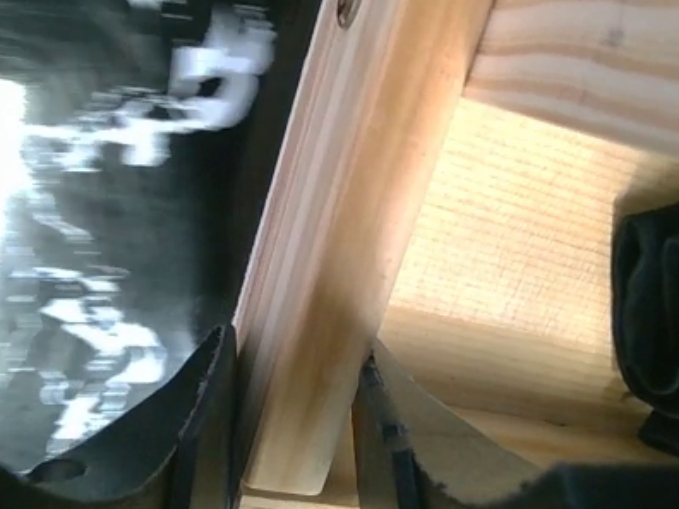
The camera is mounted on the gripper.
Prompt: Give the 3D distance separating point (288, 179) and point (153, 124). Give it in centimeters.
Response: Approx. 3.6 cm.

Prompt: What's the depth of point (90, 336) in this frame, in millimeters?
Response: Approx. 163 mm.

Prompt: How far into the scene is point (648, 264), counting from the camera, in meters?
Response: Approx. 0.183 m.

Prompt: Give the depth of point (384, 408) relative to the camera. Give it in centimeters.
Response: Approx. 9.9 cm.

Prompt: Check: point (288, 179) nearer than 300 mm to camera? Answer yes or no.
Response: Yes.

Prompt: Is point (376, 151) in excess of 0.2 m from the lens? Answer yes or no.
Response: No.

